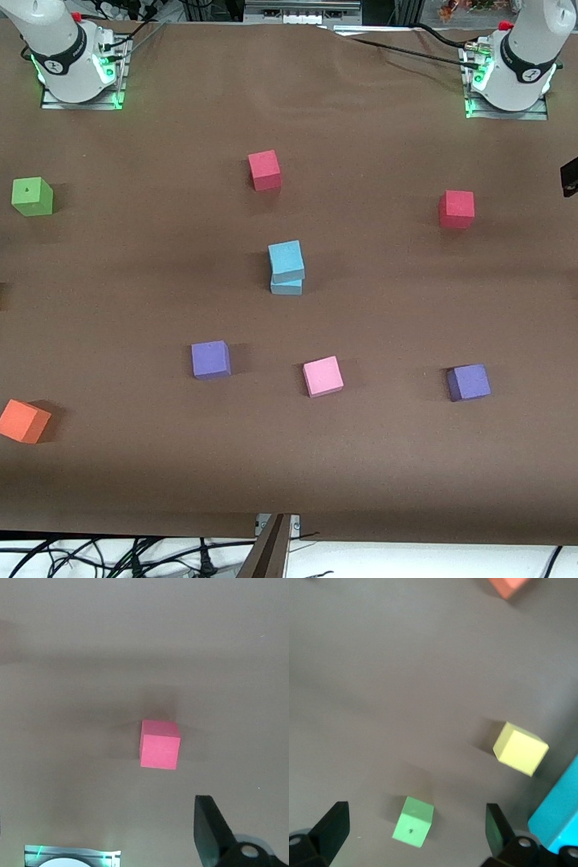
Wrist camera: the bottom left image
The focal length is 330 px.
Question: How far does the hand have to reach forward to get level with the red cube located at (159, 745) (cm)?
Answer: The remaining forward travel before the fingers are even with the red cube located at (159, 745) is 35.9 centimeters.

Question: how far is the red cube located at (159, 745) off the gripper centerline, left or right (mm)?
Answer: The lateral move that lines the hand up with the red cube located at (159, 745) is 74 millimeters to the right.

